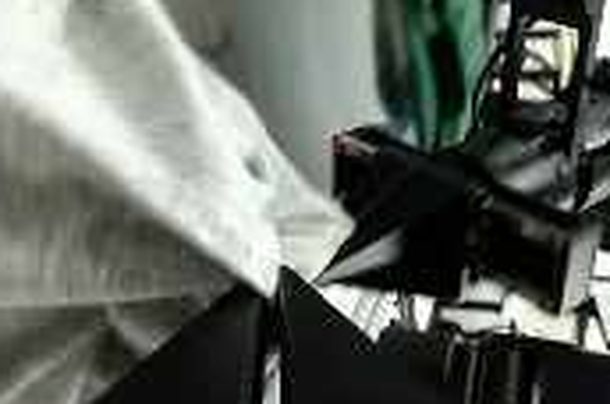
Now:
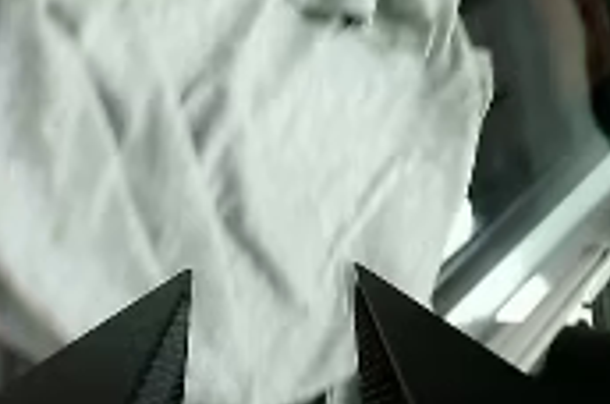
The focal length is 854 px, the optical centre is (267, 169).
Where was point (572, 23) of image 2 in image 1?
[375, 5]
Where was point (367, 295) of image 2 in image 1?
on the gripper
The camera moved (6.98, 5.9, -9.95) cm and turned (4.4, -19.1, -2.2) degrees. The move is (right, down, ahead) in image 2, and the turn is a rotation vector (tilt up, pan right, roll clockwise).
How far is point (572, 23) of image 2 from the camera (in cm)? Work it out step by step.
In image 1: (375, 5)
Lens distortion: small
Without the rotation = (375, 5) rotated by (-4.4, 19.1, 2.2) degrees = (692, 69)
Shift in x = 692 - 572 = 120 px
Pixels from centre = 692 - 267 = 425 px
Depth = (focal length * move right - pixels from centre * move ahead) / shift = (854 * 6.98 - 425 * (-9.95)) / 120 = (5960.92 - (-4228.75)) / 120 = 10189.67 / 120 = 84.9 cm
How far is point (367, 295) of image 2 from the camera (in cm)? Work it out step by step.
In image 1: it moves with the camera, so can't triangulate
Depth ≈ 14.6 cm
